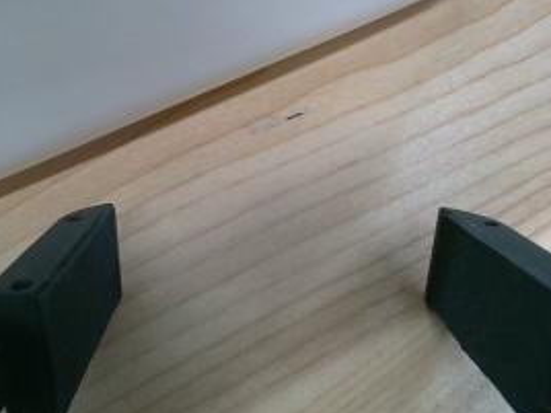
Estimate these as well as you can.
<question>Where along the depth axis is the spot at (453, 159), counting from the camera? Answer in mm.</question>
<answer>About 130 mm</answer>
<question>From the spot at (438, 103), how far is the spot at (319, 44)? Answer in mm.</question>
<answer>About 42 mm</answer>
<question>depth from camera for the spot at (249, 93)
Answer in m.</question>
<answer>About 0.14 m</answer>
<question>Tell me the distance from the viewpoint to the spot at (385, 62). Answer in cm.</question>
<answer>About 15 cm</answer>
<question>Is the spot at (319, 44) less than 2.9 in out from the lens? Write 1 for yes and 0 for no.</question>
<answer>0</answer>
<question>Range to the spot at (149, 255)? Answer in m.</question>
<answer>About 0.11 m</answer>
